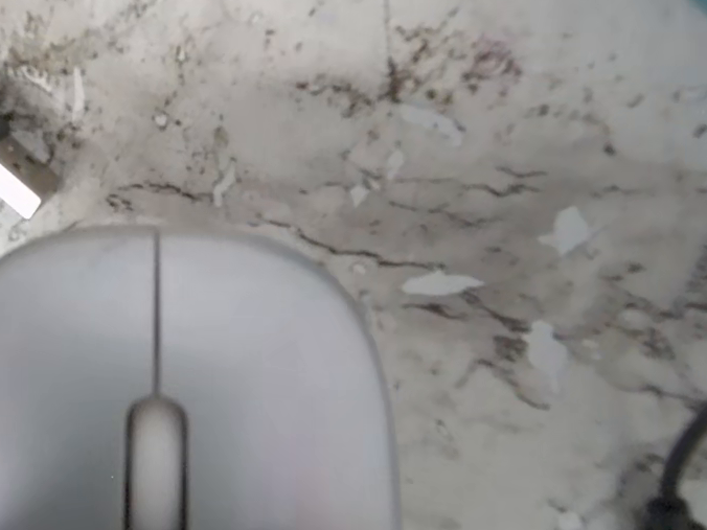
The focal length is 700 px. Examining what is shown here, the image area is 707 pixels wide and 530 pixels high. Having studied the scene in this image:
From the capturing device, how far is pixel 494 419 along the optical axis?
139 mm

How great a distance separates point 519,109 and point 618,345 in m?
0.04

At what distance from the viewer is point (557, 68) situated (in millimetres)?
128

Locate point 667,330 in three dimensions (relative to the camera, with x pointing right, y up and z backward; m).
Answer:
(0.049, -0.009, -0.142)

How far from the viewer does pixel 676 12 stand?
13.0 centimetres

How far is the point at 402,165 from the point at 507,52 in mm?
24

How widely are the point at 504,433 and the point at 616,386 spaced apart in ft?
0.07

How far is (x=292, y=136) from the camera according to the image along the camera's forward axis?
0.395ft

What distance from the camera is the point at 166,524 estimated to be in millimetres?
73

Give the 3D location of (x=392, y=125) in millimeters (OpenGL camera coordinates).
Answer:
(6, 22, -124)

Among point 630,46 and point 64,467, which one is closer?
point 64,467

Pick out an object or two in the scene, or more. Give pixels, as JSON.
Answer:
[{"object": "grey mouse", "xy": [153, 388]}]

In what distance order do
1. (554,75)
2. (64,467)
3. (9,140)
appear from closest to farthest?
(64,467)
(9,140)
(554,75)

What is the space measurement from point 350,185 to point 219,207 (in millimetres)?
22

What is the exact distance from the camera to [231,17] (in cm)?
11.4

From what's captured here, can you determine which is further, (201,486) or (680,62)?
(680,62)

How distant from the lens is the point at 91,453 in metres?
0.07

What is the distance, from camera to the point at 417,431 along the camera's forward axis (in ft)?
0.45
